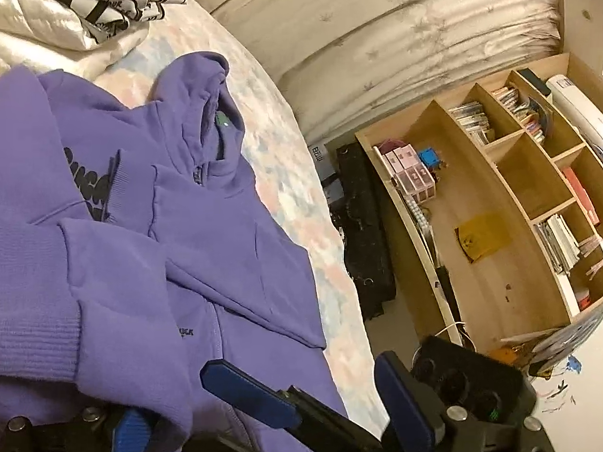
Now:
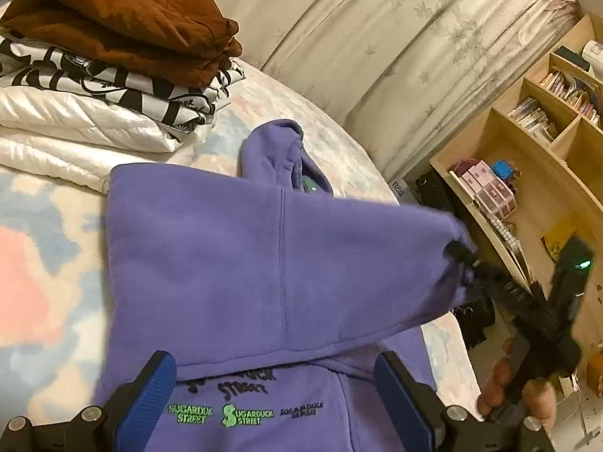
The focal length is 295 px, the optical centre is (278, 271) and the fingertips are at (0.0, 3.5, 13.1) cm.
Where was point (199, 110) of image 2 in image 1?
[125, 13]
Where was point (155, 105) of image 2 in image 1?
[85, 1]
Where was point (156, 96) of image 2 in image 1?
out of view
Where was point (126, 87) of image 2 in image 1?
out of view
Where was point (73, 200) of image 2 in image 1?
out of view
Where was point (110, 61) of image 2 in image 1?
out of view
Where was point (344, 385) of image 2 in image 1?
[221, 318]
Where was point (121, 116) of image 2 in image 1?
[49, 7]
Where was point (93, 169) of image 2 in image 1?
[8, 58]
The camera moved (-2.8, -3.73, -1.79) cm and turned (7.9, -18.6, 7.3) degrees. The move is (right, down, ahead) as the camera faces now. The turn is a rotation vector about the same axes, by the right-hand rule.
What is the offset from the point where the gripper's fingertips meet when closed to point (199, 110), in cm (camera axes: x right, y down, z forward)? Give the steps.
Same point in image 1: (125, 13)
Lens distortion: too large to triangulate
Depth by eye ≈ 25.3 cm
Right of the camera ≈ -7.8 cm
Down from the camera ≈ -16.0 cm
Offset = (right, down, depth) - fingertips = (-7.8, -16.0, 25.3) - (0.0, 3.5, 13.1) = (-7.8, -19.5, 12.2) cm
Between the fingers? no
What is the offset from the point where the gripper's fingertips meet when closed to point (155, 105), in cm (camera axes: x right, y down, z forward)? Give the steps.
Same point in image 1: (85, 1)
Lens distortion: too large to triangulate
Depth by eye ≈ 22.1 cm
Right of the camera ≈ -11.2 cm
Down from the camera ≈ -15.2 cm
Offset = (right, down, depth) - fingertips = (-11.2, -15.2, 22.1) - (0.0, 3.5, 13.1) = (-11.2, -18.7, 9.0) cm
Between the fingers? no
